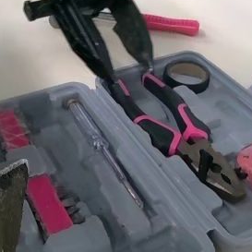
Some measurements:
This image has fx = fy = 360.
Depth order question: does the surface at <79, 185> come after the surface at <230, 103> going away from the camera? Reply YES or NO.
NO
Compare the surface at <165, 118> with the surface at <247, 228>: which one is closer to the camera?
surface at <247, 228>
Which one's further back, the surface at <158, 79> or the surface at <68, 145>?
surface at <158, 79>
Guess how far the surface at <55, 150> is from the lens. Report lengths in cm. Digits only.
27.3
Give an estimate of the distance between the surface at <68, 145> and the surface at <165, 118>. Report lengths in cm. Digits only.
8.5
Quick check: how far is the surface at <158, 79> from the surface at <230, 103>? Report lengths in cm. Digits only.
7.0
